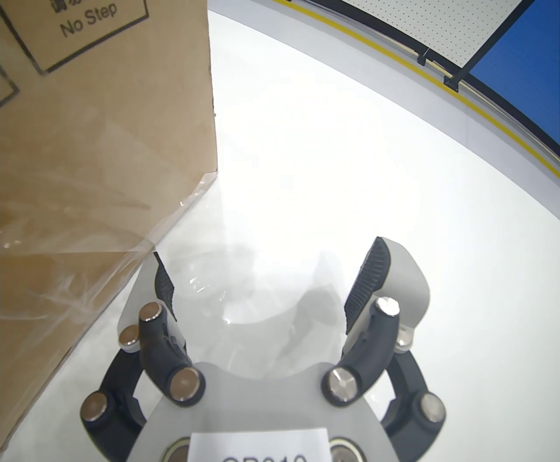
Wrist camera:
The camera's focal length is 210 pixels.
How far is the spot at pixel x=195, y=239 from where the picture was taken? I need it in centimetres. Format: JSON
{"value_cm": 14.4}

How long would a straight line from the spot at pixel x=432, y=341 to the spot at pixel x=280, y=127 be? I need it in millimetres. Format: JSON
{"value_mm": 210}

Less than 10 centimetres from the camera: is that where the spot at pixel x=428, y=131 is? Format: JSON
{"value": false}

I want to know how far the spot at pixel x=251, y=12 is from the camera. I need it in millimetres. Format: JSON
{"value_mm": 1399}

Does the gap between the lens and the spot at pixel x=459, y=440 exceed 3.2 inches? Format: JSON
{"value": true}

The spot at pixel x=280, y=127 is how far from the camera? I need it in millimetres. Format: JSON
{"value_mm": 191}

